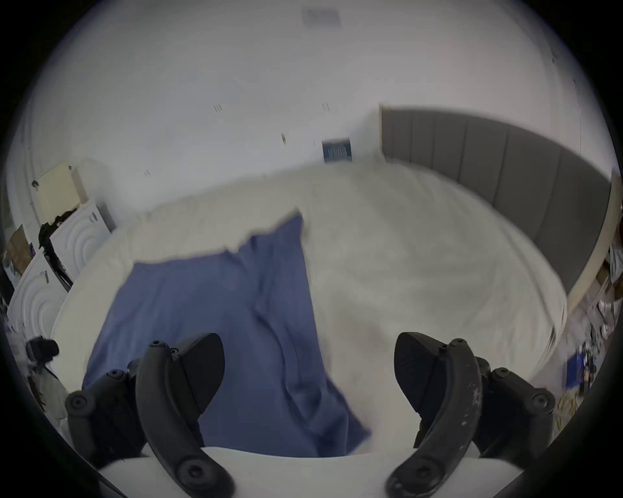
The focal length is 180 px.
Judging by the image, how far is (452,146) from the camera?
43.7 cm

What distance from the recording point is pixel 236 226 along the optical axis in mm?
530

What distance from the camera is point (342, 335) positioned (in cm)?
25.5

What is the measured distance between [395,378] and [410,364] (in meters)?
0.178

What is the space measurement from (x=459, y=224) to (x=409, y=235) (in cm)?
16.3

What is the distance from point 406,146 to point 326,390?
93.8 cm

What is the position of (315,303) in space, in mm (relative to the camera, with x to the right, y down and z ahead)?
(7, 92, 303)

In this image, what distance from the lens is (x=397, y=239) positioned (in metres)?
0.387

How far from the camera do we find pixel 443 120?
0.429 meters

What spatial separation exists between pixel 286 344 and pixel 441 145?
0.762m

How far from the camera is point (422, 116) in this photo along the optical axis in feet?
1.723

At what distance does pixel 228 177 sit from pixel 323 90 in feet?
2.551

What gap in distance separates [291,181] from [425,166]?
0.579m

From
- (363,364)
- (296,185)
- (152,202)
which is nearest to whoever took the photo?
(363,364)

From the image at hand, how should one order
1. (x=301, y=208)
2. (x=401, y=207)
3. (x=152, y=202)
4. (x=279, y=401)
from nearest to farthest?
(x=279, y=401) < (x=401, y=207) < (x=301, y=208) < (x=152, y=202)

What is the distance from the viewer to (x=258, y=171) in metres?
1.037

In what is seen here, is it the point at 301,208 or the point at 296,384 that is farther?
the point at 301,208

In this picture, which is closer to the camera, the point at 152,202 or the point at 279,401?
the point at 279,401

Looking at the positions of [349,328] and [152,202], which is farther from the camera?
[152,202]

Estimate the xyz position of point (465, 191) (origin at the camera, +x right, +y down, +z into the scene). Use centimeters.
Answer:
(49.1, -18.7, 43.5)

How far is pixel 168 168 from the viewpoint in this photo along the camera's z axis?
0.884 meters

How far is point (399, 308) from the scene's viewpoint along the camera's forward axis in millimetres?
272

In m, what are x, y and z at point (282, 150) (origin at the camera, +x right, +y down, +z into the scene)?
(-0.176, -0.590, 0.988)
